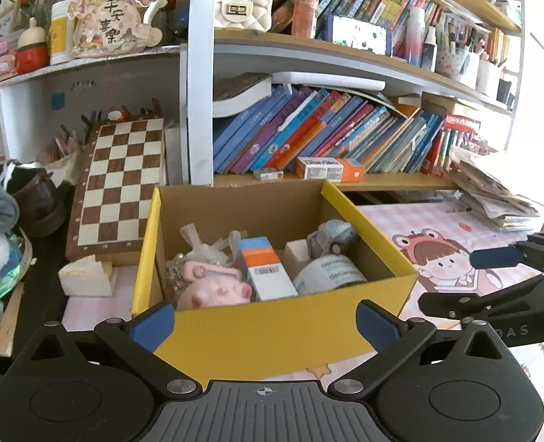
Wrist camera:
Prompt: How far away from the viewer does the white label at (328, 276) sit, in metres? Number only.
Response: 0.275

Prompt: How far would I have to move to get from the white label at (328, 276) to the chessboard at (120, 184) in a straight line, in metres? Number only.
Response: 0.332

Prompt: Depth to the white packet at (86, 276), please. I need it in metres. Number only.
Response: 0.301

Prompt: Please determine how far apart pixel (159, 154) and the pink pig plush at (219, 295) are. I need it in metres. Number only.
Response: 0.311

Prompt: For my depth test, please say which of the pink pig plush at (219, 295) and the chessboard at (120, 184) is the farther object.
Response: chessboard

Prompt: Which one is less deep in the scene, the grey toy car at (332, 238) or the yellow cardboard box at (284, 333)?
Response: yellow cardboard box

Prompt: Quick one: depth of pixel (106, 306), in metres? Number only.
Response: 0.306

